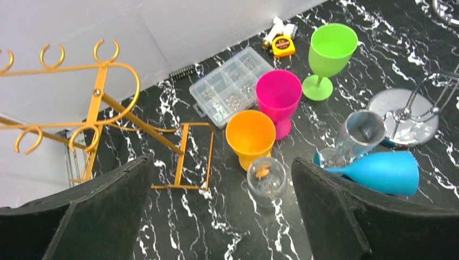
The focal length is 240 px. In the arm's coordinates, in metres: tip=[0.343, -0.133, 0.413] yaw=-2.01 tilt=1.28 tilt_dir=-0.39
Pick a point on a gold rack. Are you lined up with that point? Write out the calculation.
Gold rack: at (97, 92)
Where the gripper would land, going straight down: (251, 211)
Offset right in the image ≈ -0.155 m
Offset up in the image ≈ 0.105 m
Image right, in the arm's axes = (cos(yaw), sin(yaw)) = (cos(-2.01), sin(-2.01)) = (-0.425, -0.905)
Image up, in the arm's axes = (-sin(yaw), cos(yaw)) = (0.905, -0.425)
Move = offset right × image right + offset up × image up = -0.155 × (-0.425, -0.905) + 0.105 × (0.905, -0.425) = (0.161, 0.096) m
Goal = tip + move = (0.343, -0.133) + (0.161, 0.096) = (0.504, -0.037) m
Length of the move = √(0.161² + 0.096²) = 0.187 m
Lined up (within 0.02 m)? 0.187 ≥ 0.02, so no
